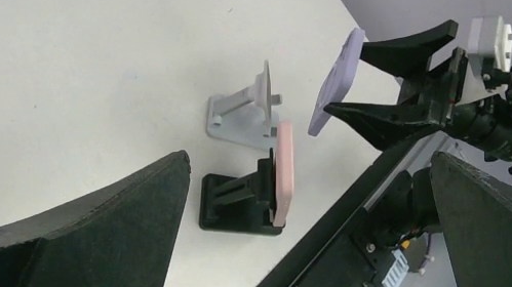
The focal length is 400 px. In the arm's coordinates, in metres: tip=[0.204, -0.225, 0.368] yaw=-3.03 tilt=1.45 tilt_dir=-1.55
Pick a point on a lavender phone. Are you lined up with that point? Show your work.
Lavender phone: pixel (338, 82)
Going straight down, the gripper lands at: (97, 277)
Gap right in the image: about 0.131 m
Gap up in the image: about 0.165 m
Image right, in the arm's axes = (cos(yaw), sin(yaw)) = (cos(-3.03), sin(-3.03)) = (-0.994, -0.111)
Image up, in the arm's axes = (-sin(yaw), cos(yaw)) = (0.111, -0.994)
Move = gap right * image right + gap up * image up = 0.131 * (-0.994, -0.111) + 0.165 * (0.111, -0.994) = (-0.112, -0.179) m
Target = tip + move = (0.204, -0.225) + (-0.112, -0.179) = (0.092, -0.404) m
Distance to move = sqrt((-0.112)^2 + (-0.179)^2) = 0.211 m
Lined up (within 0.02 m)? 0.211 >= 0.02, so no
